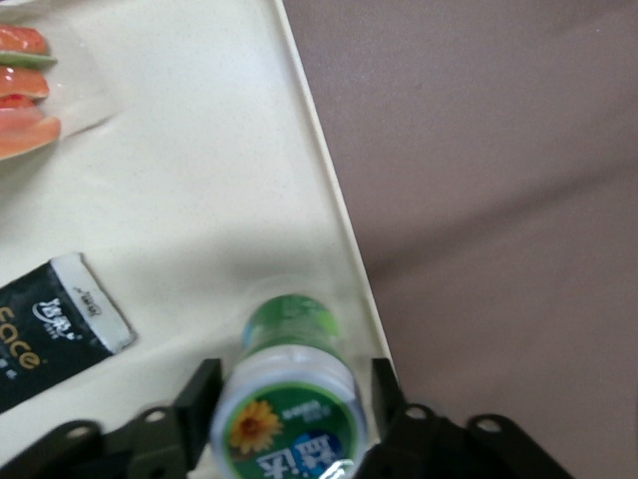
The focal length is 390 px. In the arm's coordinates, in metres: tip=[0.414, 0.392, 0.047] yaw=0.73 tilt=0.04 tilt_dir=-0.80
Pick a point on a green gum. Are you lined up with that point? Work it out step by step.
Green gum: at (288, 399)
Going straight down, the gripper lands at: (299, 372)
Error right in the image: about -0.002 m
Error up in the image: about 0.004 m
Image right, in the arm's axes = (cos(yaw), sin(yaw)) = (cos(0.73), sin(0.73)) = (0.745, 0.667)
Image up, in the arm's axes = (-sin(yaw), cos(yaw)) = (-0.667, 0.745)
Move = error right * image right + error up * image up = -0.002 * (0.745, 0.667) + 0.004 * (-0.667, 0.745) = (-0.004, 0.002) m
New position = tip + move = (0.414, 0.392) + (-0.004, 0.002) = (0.410, 0.394) m
Length of the move = sqrt((-0.004)^2 + 0.002^2) = 0.004 m
Lined up (within 0.02 m)? 0.004 < 0.02, so yes
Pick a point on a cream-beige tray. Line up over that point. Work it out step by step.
Cream-beige tray: at (199, 180)
Going straight down, the gripper lands at: (299, 372)
Error right in the image: about -0.051 m
Error up in the image: about 0.076 m
Image right, in the arm's axes = (cos(yaw), sin(yaw)) = (cos(0.73), sin(0.73)) = (0.745, 0.667)
Image up, in the arm's axes = (-sin(yaw), cos(yaw)) = (-0.667, 0.745)
Move = error right * image right + error up * image up = -0.051 * (0.745, 0.667) + 0.076 * (-0.667, 0.745) = (-0.089, 0.023) m
New position = tip + move = (0.414, 0.392) + (-0.089, 0.023) = (0.325, 0.415) m
Length of the move = sqrt((-0.089)^2 + 0.023^2) = 0.092 m
Already lined up (within 0.02 m)? 0.092 >= 0.02, so no
